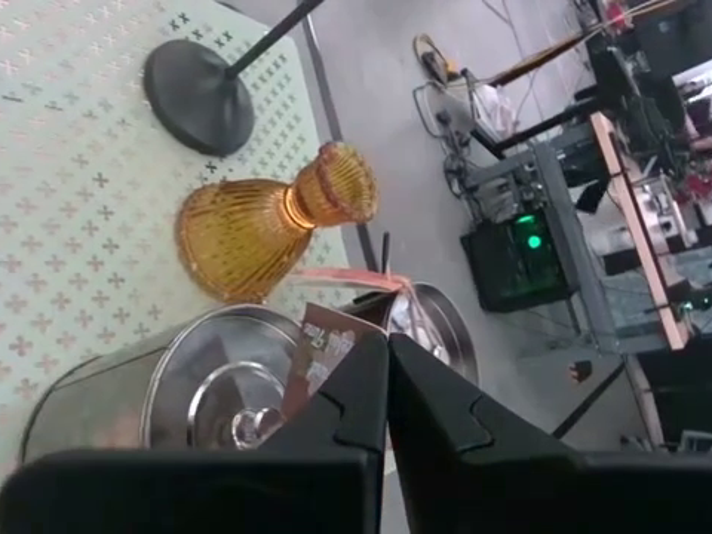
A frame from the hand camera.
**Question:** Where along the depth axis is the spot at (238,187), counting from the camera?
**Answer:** About 24.0 cm.

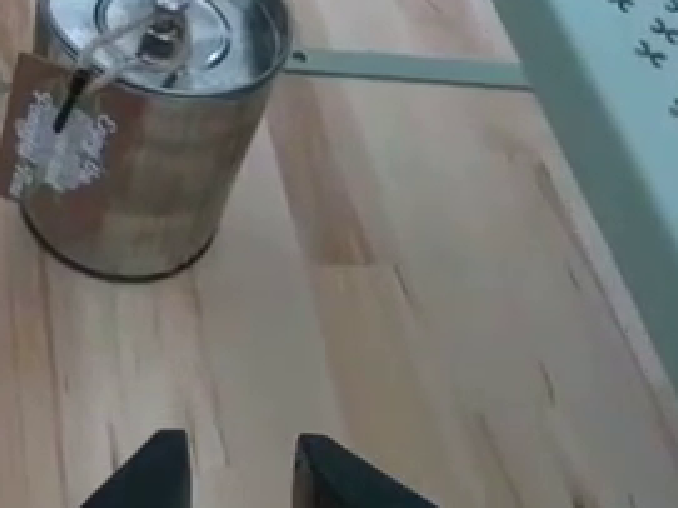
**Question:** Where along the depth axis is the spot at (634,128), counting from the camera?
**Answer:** About 16.0 cm.

